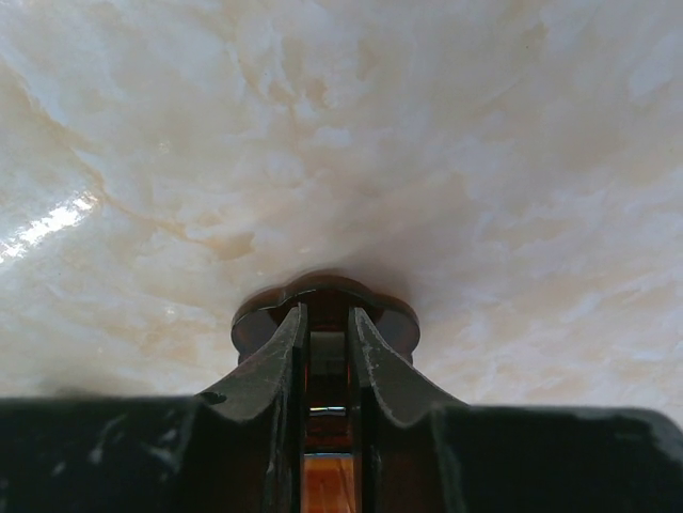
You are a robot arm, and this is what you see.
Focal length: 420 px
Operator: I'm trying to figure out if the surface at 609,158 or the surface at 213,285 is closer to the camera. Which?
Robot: the surface at 609,158
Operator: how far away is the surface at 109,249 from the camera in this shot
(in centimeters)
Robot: 17.4 cm
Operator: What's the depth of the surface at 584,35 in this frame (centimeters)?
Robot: 12.9 cm
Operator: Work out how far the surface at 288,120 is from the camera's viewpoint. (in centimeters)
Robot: 14.1 cm
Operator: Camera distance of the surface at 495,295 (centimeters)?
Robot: 21.3 cm
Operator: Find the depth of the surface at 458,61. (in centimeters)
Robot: 13.2 cm
